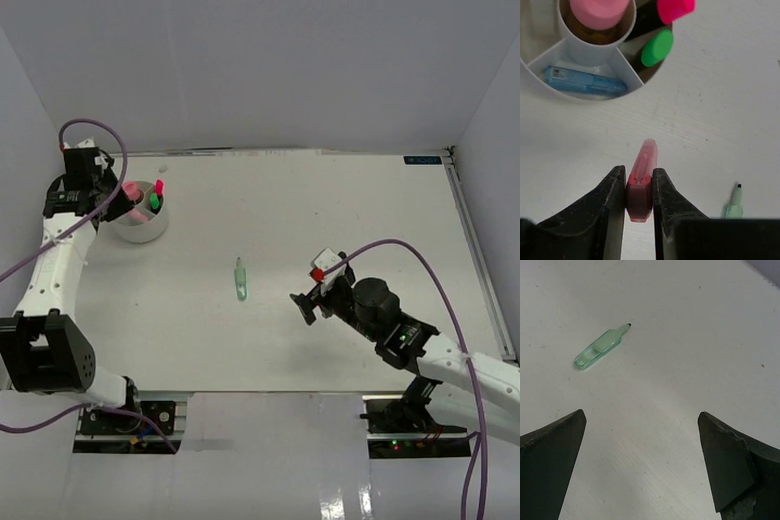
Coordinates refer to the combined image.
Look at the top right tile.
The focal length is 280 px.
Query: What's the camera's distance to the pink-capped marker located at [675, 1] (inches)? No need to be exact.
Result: 9in
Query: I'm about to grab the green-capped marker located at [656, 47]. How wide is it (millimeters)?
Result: 19mm
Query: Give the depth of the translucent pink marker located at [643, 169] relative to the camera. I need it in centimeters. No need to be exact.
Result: 15cm
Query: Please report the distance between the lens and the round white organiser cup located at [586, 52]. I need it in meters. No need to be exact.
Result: 0.24m
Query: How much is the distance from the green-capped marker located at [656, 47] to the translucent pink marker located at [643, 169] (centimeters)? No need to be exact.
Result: 12cm
